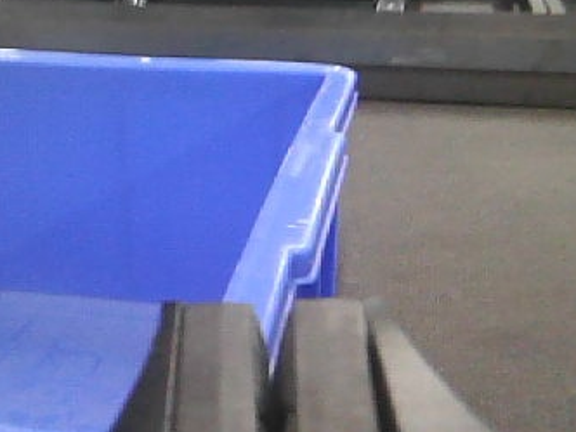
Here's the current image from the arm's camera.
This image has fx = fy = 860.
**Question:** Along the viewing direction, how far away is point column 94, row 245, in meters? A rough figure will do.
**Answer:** 0.57

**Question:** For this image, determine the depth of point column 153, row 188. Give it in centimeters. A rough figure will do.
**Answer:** 55

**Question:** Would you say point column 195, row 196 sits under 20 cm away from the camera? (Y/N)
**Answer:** N.

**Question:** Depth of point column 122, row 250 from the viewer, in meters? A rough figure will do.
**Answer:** 0.57

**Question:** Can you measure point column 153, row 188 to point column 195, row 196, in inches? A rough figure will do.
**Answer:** 1

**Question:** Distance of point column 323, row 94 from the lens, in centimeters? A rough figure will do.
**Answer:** 47

